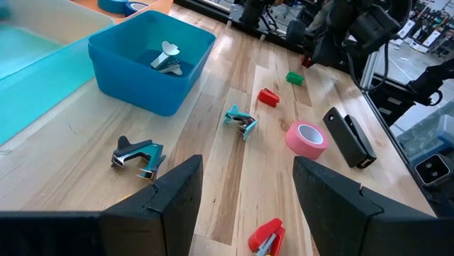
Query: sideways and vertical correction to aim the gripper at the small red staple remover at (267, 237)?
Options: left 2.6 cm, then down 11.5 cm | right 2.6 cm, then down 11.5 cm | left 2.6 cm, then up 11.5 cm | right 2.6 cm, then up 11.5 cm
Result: right 2.6 cm, then down 11.5 cm
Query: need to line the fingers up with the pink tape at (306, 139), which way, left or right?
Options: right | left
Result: right
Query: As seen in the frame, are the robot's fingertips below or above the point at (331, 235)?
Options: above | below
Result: above
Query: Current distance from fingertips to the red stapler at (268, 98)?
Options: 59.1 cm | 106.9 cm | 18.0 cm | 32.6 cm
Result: 32.6 cm
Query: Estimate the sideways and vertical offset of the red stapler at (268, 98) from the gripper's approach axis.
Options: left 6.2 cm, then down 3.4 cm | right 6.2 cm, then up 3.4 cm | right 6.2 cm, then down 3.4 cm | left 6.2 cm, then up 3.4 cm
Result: right 6.2 cm, then down 3.4 cm
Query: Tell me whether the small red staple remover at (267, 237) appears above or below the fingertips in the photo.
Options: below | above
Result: below
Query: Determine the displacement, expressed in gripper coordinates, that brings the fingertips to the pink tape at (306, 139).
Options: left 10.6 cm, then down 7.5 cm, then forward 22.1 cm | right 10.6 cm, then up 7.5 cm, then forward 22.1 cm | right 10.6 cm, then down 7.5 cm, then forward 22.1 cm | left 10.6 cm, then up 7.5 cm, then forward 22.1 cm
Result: right 10.6 cm, then down 7.5 cm, then forward 22.1 cm
